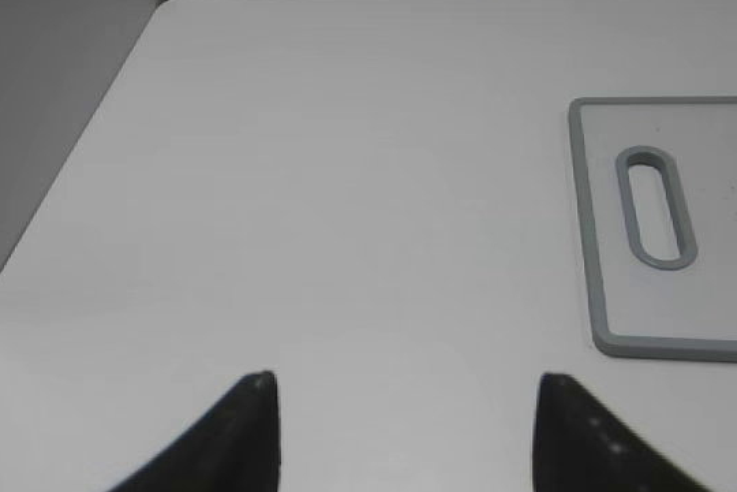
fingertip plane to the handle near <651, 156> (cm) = 36.7
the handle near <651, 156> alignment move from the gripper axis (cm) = 17.9 right / 3.6 down
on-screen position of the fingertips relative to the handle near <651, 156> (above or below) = below
